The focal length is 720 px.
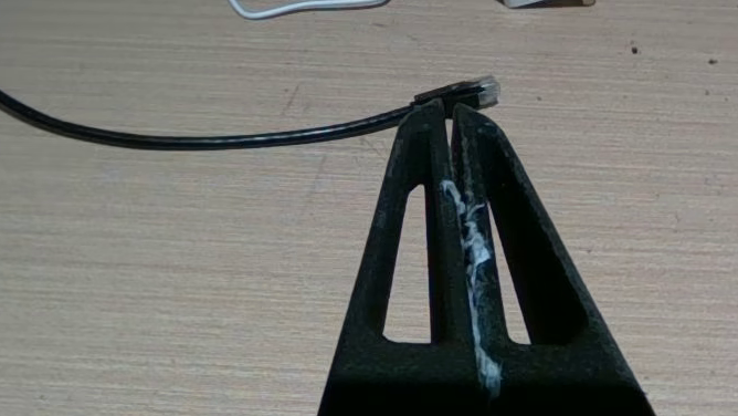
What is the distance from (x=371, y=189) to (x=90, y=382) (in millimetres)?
138

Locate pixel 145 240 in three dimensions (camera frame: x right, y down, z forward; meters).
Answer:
(-0.094, 0.013, 0.307)

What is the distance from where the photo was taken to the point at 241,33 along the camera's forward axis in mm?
406

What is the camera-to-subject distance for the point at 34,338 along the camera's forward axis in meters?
0.276

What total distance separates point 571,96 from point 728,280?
12.6cm

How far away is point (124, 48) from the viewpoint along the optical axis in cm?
39.4

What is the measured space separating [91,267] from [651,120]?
276 millimetres

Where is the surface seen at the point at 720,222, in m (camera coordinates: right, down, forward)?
(0.158, 0.007, 0.321)

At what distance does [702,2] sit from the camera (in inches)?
17.17

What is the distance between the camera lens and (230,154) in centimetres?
34.2

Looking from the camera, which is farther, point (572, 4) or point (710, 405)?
point (572, 4)

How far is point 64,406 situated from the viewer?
0.849ft

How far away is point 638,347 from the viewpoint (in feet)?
0.895

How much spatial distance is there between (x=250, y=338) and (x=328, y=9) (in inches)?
8.73

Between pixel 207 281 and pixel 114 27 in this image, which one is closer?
pixel 207 281

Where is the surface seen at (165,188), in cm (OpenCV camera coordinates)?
(-9.1, -0.9, 32.6)

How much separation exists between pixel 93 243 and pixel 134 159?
5.0 centimetres

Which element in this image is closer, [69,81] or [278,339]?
[278,339]

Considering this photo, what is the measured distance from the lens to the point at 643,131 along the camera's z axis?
1.184 feet

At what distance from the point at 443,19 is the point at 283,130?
12.9cm

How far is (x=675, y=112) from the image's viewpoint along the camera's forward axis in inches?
14.58
